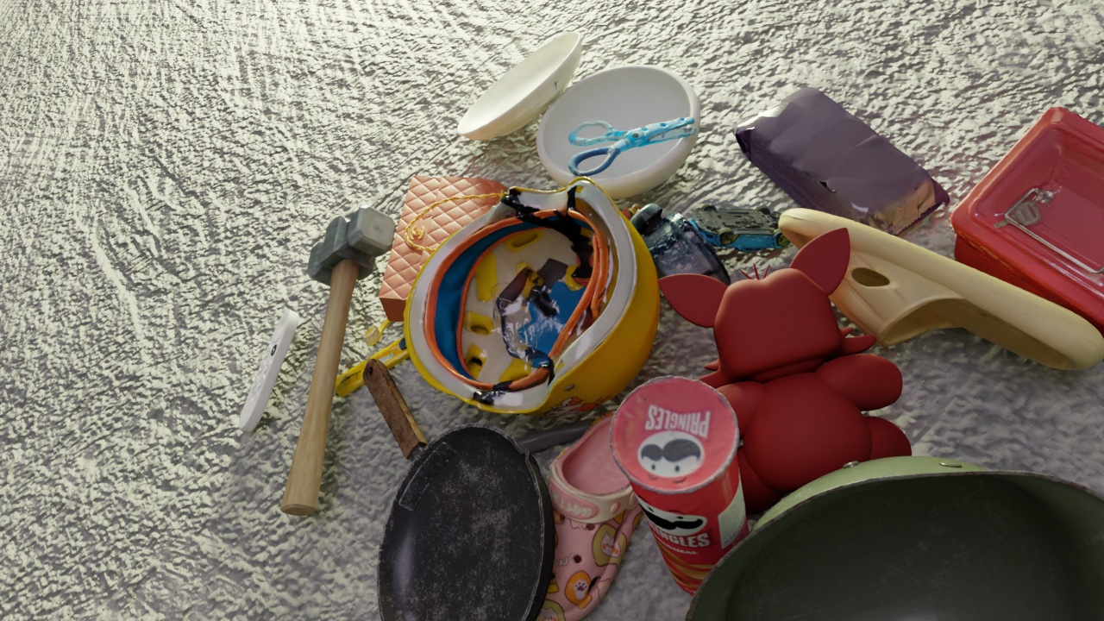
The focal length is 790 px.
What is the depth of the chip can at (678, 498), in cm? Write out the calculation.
Edges: (644, 383), (728, 551)
True size across the view ≈ 12.8 cm
Apparent size = √((728 - 644)² + (551 - 383)²) = 188 px
Depth = focal length · true size / apparent size = 790 · 12.8 / 188 = 53.8 cm
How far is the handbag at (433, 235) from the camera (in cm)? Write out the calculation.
Edges: (498, 181), (387, 319)
True size across the view ≈ 19.0 cm
Apparent size = √((498 - 387)² + (319 - 181)²) = 177 px
Depth = focal length · true size / apparent size = 790 · 19.0 / 177 = 84.8 cm
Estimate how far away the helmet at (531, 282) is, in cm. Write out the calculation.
Edges: (405, 304), (659, 304)
True size across the view ≈ 23.2 cm
Apparent size = 659 - 405 = 254 px
Depth = focal length · true size / apparent size = 790 · 23.2 / 254 = 72.2 cm
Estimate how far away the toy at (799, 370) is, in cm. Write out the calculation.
Edges: (673, 274), (764, 511)
True size across the view ≈ 19.8 cm
Apparent size = √((764 - 673)² + (511 - 274)²) = 254 px
Depth = focal length · true size / apparent size = 790 · 19.8 / 254 = 61.6 cm
